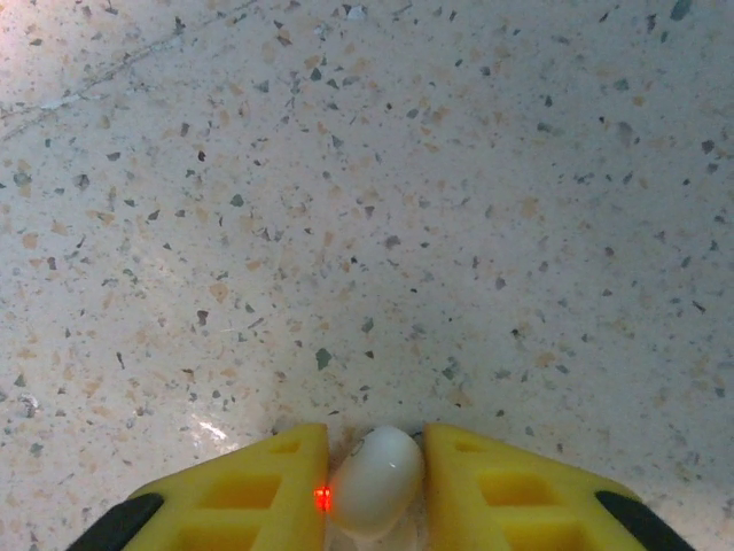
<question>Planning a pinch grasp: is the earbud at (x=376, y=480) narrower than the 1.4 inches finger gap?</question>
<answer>Yep</answer>
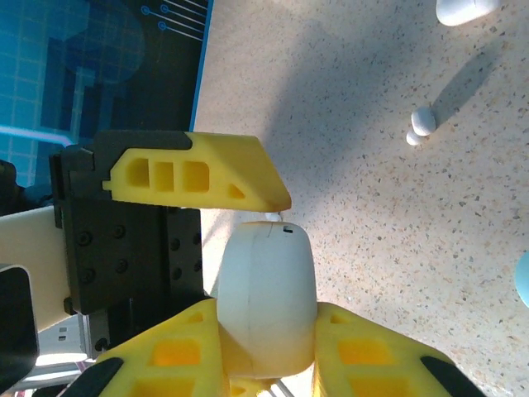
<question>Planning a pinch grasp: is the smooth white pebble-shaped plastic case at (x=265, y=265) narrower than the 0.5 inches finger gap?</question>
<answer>Nope</answer>
